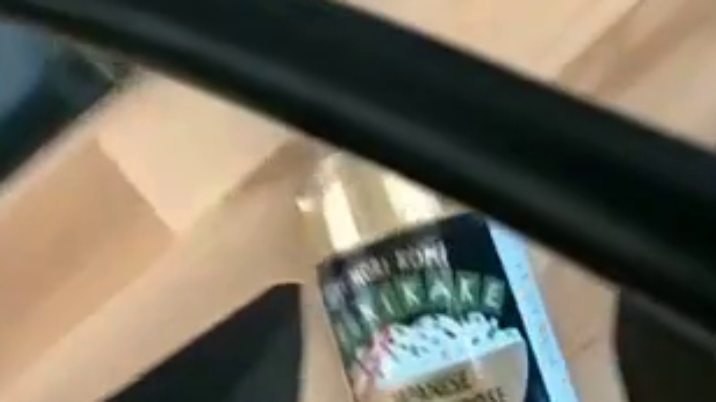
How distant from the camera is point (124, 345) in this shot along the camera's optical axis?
0.809 feet

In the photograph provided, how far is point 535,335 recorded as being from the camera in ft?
0.618

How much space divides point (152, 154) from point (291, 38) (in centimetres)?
21.8

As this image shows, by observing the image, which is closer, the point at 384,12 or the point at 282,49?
the point at 282,49

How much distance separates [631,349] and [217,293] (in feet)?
0.558

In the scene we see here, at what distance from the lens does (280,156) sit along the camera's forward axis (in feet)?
0.829

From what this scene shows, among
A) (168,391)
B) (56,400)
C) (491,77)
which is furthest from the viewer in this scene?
(56,400)

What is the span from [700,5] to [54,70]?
0.729 ft

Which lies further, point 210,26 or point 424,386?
point 424,386

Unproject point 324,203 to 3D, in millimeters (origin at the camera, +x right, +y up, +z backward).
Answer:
(-9, -1, -206)

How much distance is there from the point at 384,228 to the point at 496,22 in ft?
0.334

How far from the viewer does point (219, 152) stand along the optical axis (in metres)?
0.255

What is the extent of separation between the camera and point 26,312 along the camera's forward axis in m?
0.250

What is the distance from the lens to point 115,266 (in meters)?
0.251

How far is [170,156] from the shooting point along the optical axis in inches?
10.06

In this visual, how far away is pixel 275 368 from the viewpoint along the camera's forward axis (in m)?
0.088

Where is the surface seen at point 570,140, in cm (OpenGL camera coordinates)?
(1.2, 0.4, -4.3)

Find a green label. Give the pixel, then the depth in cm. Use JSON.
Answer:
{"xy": [447, 393], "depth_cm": 18.2}
